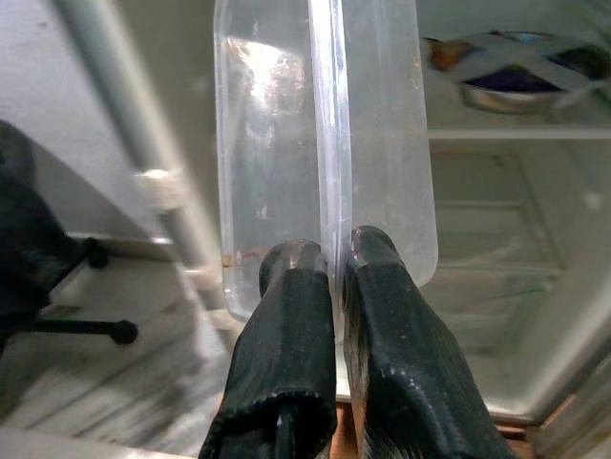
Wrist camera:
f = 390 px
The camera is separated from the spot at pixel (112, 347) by 37.2 in.
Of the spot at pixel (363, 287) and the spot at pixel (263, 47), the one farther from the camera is the spot at pixel (263, 47).
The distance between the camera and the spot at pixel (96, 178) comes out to 37.7 in.
